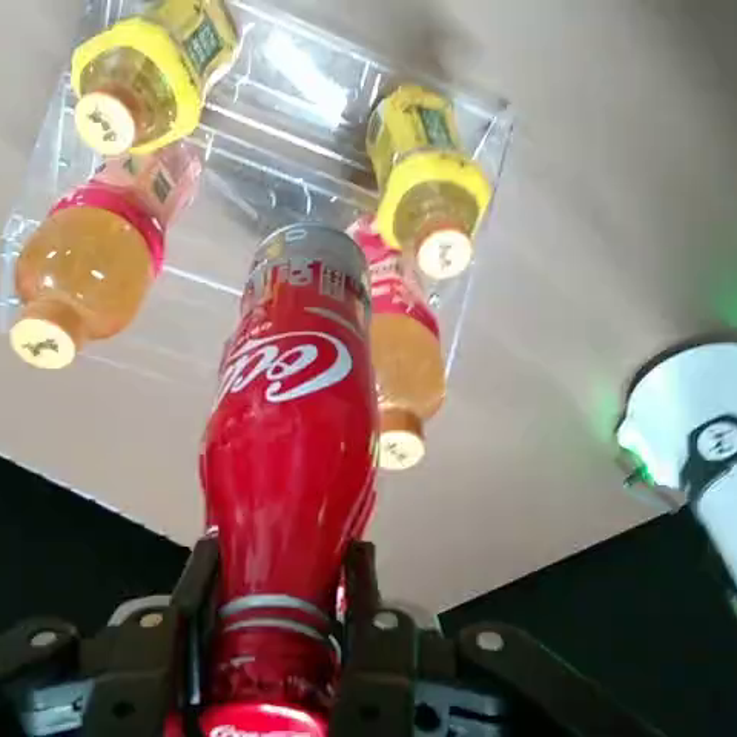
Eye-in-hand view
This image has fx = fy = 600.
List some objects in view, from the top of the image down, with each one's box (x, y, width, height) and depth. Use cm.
1. yellow drink bottle: [72, 0, 166, 155]; 29.3 cm
2. yellow drink bottle: [367, 84, 124, 195]; 33.0 cm

